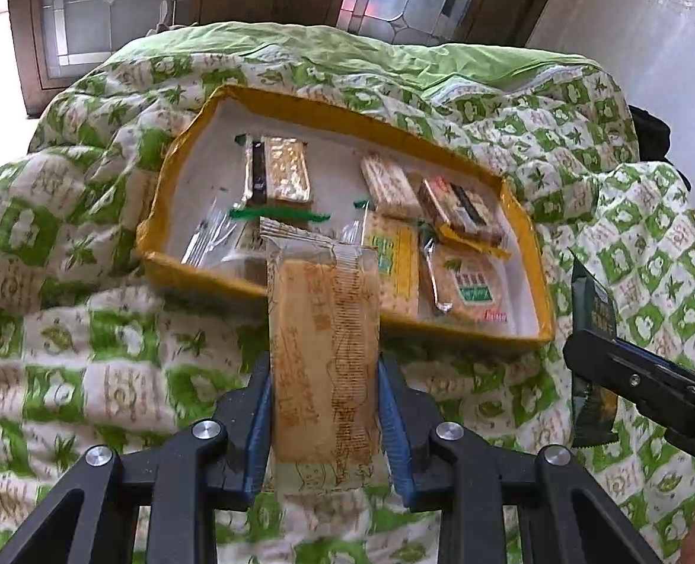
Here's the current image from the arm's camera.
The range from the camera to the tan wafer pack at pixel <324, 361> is 4.3 inches.
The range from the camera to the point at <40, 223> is 6.5 inches.
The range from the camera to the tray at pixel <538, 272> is 11.1 inches.
